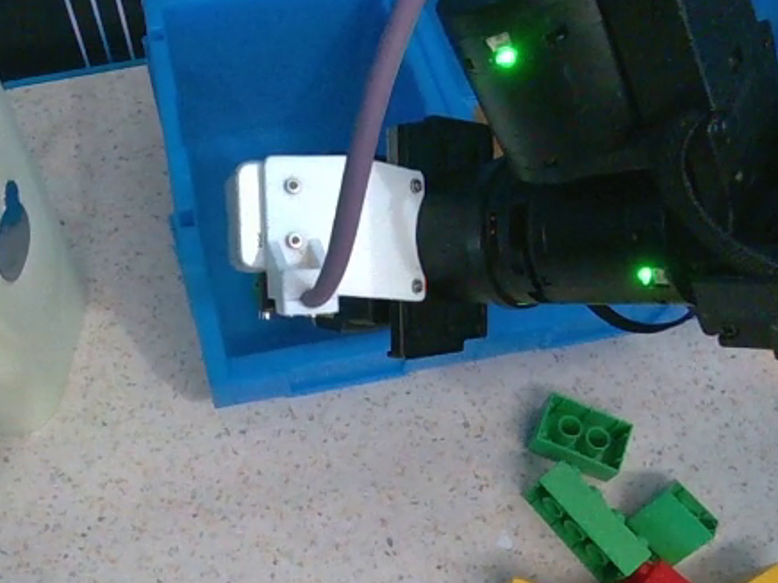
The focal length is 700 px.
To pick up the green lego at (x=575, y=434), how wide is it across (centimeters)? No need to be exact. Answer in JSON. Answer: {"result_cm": 5}
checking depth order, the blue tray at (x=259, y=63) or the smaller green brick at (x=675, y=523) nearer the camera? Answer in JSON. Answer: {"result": "smaller green brick"}
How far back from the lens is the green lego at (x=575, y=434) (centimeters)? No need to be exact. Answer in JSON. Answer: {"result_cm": 40}
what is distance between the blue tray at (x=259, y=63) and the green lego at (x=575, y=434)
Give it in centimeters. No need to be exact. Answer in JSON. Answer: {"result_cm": 31}
